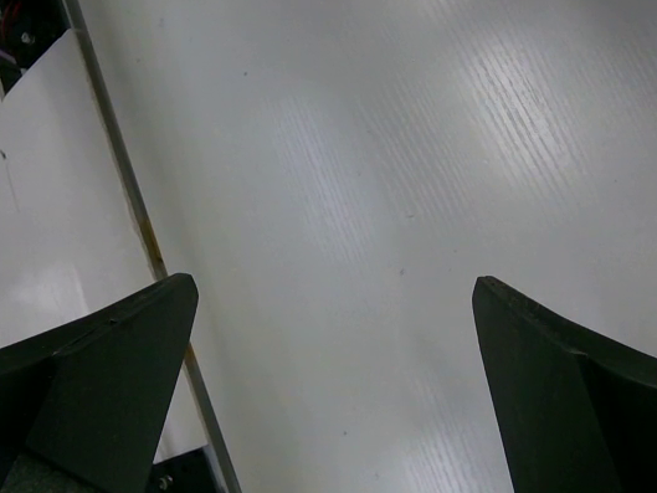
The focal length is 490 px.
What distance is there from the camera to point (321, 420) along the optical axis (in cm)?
35.6

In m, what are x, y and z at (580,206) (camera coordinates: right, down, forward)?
(0.146, -0.023, 0.273)

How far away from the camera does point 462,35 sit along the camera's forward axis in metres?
0.303

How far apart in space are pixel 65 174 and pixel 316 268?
0.947 feet

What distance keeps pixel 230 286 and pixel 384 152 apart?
16.3 cm

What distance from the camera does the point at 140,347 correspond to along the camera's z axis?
0.381 feet

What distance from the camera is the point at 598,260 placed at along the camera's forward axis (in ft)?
0.886

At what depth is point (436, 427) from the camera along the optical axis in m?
0.317

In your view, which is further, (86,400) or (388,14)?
(388,14)

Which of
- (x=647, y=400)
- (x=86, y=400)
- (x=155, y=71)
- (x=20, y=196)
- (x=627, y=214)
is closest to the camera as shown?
(x=647, y=400)

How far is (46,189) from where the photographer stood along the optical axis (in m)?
0.493

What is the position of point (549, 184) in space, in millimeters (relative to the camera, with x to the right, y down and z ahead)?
(131, -37, 281)

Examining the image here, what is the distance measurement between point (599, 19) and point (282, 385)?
32.0 cm

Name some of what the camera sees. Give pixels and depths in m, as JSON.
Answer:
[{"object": "white table", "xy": [439, 116], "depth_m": 0.311}]

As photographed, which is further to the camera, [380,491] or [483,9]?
[380,491]

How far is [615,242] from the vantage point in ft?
0.872

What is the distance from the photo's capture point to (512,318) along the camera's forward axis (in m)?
0.114

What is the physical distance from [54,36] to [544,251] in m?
0.495
